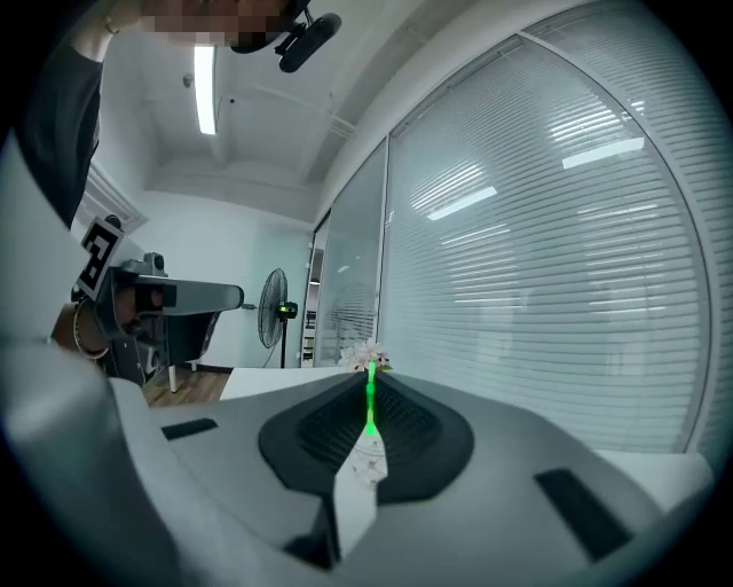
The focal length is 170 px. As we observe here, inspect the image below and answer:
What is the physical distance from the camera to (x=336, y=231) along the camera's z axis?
161.8cm

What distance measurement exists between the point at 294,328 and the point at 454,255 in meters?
2.439

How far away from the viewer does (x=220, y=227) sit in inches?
77.31

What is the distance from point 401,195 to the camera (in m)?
0.842

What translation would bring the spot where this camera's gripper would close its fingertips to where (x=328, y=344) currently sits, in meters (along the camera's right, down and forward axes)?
(-0.343, 0.419, 1.337)

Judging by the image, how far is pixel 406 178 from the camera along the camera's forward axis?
0.822m

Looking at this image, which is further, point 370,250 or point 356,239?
point 356,239

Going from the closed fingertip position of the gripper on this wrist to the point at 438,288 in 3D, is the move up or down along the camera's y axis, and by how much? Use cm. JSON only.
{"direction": "up", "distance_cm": 5.9}

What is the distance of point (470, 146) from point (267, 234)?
2.625 m

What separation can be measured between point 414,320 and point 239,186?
3203mm

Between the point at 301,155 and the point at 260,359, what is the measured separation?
3123mm

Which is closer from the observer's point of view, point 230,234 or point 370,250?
point 370,250

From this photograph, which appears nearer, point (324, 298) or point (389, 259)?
point (389, 259)

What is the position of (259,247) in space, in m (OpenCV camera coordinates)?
(-1.578, -0.622, 2.229)

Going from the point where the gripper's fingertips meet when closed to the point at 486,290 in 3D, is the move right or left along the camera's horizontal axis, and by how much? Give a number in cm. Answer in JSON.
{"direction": "right", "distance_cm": 34.6}

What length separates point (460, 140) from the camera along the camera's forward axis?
1.744 ft

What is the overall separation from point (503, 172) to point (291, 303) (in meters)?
1.659

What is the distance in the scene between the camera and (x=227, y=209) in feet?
6.602

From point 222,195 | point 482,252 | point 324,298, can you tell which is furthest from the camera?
point 222,195

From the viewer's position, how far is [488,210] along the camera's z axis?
44.9cm

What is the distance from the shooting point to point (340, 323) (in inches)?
49.32

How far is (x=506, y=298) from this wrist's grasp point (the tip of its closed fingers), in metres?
0.471

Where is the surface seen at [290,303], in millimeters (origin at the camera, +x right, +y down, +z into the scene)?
(-717, 121, 1507)

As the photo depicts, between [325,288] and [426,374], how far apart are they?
4.134 ft

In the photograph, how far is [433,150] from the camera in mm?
666

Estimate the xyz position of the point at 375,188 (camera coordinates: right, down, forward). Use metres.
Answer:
(0.044, -0.694, 1.086)

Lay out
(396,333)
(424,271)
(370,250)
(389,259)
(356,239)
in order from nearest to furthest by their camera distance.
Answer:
(424,271) → (396,333) → (389,259) → (370,250) → (356,239)
